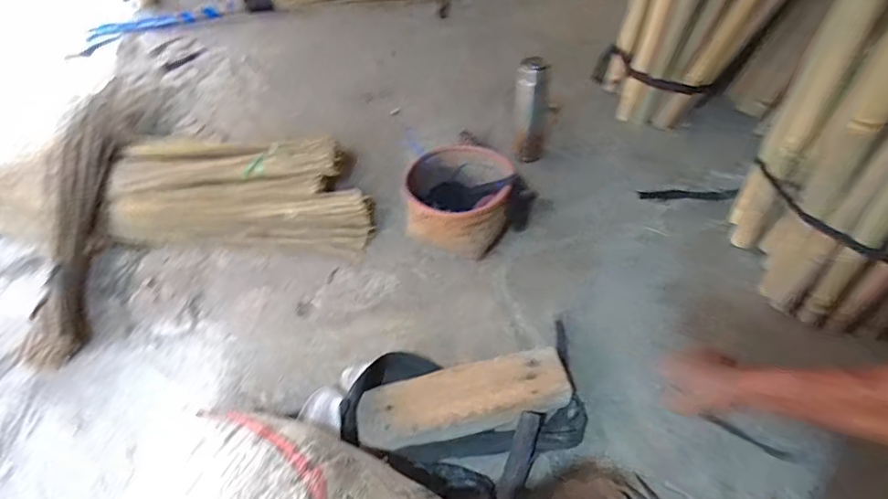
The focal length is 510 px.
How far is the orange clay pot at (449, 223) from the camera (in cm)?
99.3
